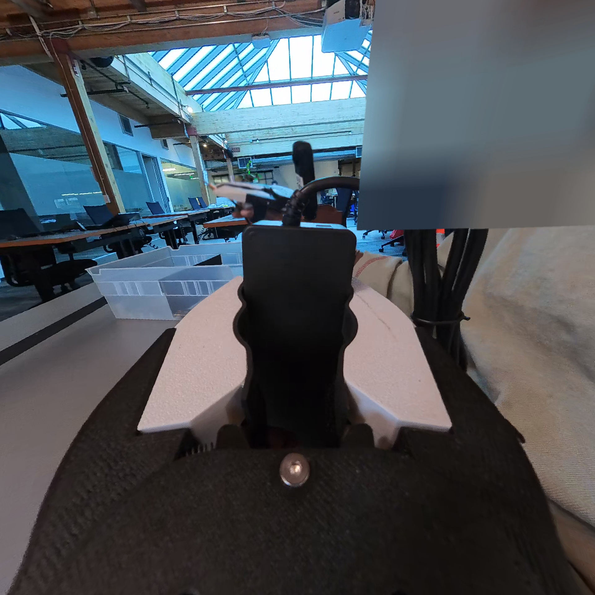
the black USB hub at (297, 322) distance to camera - 11 centimetres.
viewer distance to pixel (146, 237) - 338 centimetres.
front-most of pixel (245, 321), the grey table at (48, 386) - Pixel (245, 321).
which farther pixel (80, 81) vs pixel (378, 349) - Pixel (80, 81).
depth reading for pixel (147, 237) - 341 centimetres.
